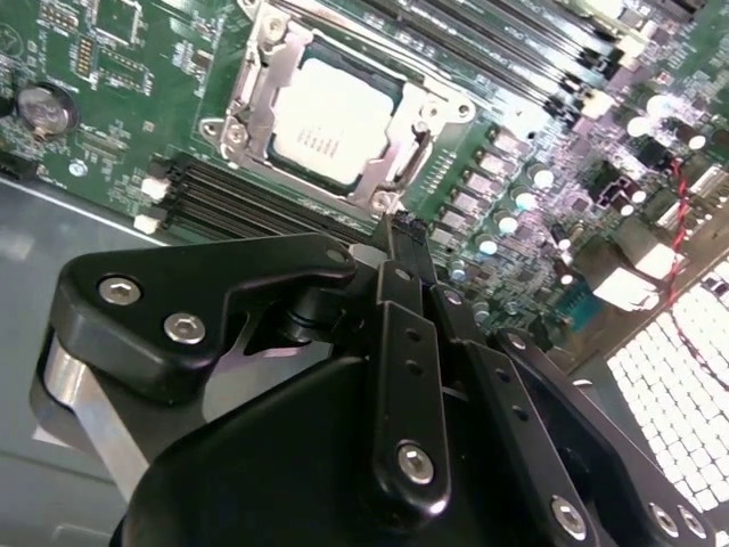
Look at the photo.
- pixel (71, 225) behind pixel (361, 357) (depth): 119 mm
- pixel (244, 458) distance from viewpoint: 61 mm
- point-to-point distance the circuit board at (115, 103)–the cpu cover at (268, 68): 72 mm
- point-to-point distance pixel (502, 260)–pixel (534, 211): 30 mm
- true distance pixel (361, 357) to pixel (477, 368): 24 mm
